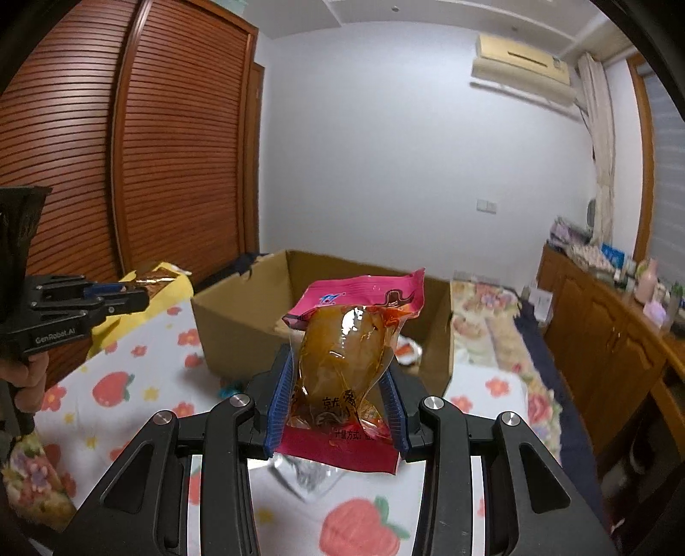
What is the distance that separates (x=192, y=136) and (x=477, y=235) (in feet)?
6.504

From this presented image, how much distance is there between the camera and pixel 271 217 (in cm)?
233.6

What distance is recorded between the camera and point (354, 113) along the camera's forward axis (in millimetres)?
1761

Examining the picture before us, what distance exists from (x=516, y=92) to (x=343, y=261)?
85.13 inches

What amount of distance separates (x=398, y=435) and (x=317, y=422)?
0.124 ft

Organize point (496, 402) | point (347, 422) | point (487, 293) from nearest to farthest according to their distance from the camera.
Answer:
point (347, 422) → point (496, 402) → point (487, 293)

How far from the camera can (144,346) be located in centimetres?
36.5

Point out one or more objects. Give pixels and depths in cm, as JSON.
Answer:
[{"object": "silver packet", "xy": [308, 473], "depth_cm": 20.8}, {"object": "brown meat snack", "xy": [346, 355], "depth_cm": 9.9}, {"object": "box", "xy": [231, 321], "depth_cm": 26.5}]

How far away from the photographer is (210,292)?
322 millimetres

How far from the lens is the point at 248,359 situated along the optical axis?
0.284m

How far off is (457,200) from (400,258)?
667mm

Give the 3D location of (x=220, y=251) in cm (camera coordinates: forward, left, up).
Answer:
(117.9, 55.1, 15.5)

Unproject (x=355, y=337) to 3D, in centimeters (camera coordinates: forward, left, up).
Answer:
(10.5, -0.8, -2.2)

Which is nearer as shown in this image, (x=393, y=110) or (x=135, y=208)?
(x=135, y=208)

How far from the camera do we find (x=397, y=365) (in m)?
0.101

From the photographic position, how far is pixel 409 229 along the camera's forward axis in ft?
6.557

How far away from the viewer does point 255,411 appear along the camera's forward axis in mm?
76

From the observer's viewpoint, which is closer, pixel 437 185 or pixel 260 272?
pixel 260 272
